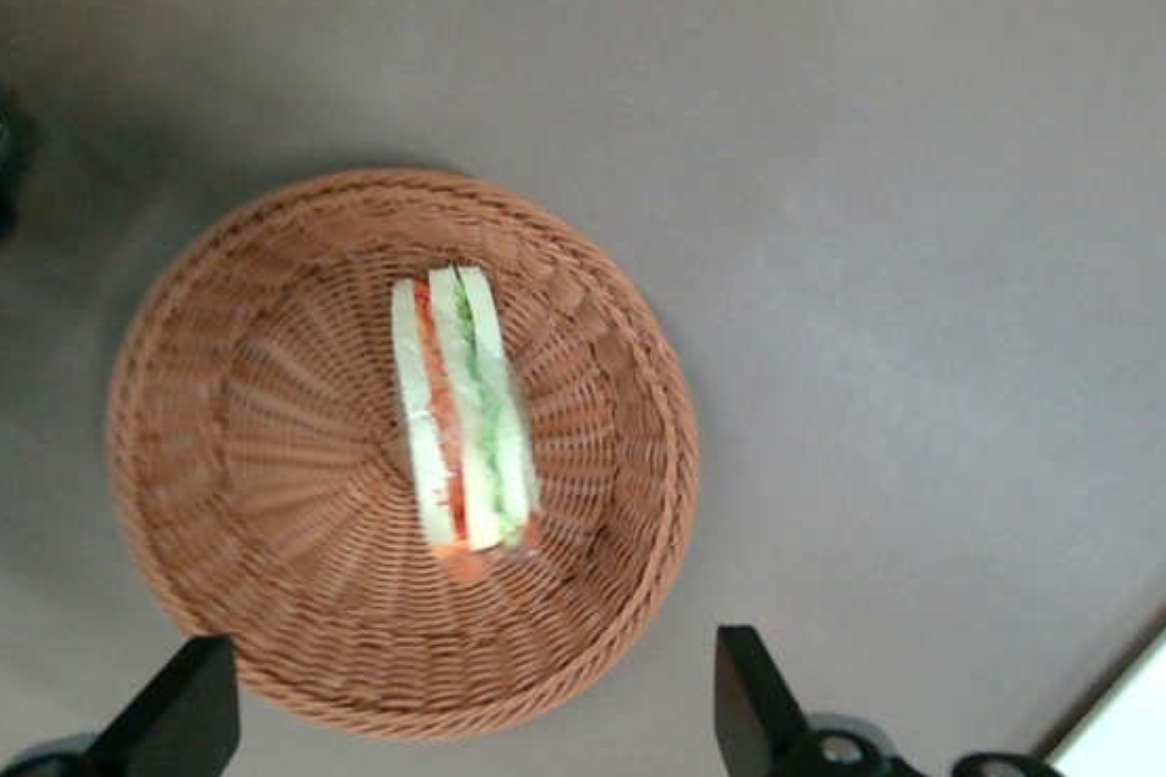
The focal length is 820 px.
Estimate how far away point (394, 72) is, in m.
0.419
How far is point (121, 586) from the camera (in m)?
0.471
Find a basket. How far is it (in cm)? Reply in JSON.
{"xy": [245, 487], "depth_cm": 44.6}
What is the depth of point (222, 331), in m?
0.418
